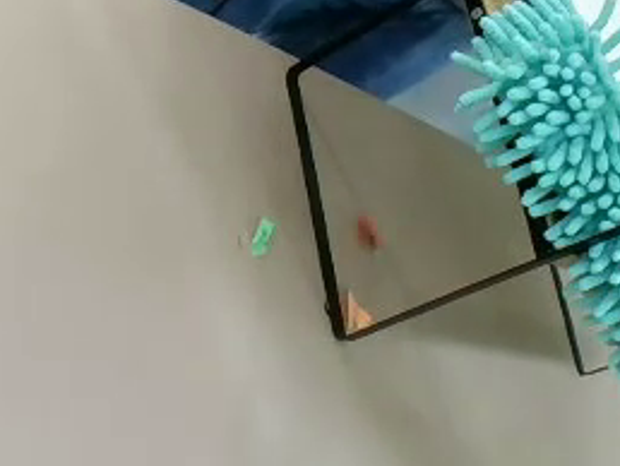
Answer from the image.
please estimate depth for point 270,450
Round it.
Its depth is about 0.47 meters.

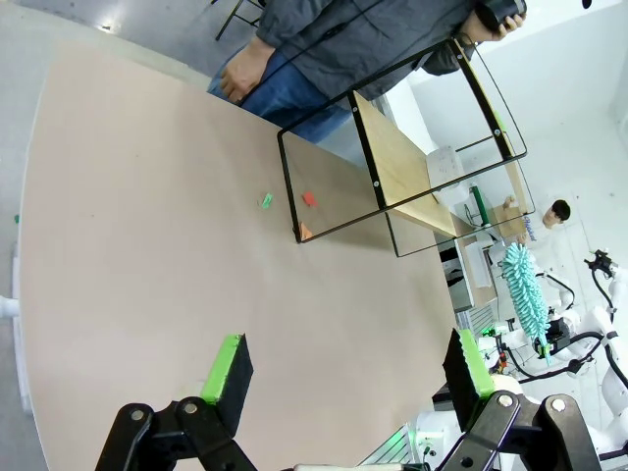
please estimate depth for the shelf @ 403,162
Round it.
Its depth is about 0.60 meters.

